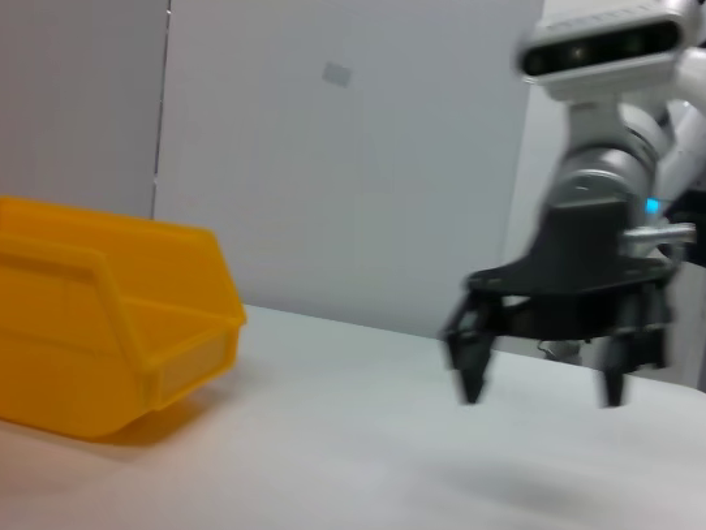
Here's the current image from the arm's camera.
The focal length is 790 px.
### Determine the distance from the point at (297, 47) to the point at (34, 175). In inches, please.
My estimate is 12.3 in.

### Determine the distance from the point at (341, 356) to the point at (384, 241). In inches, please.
My estimate is 7.1 in.

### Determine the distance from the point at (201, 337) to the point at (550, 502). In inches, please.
My estimate is 9.4 in.

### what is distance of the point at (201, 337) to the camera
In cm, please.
It's about 51.6 cm away.

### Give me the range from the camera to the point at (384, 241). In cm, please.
Estimated at 86.0 cm.

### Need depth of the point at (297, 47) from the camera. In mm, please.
Approximately 851 mm.

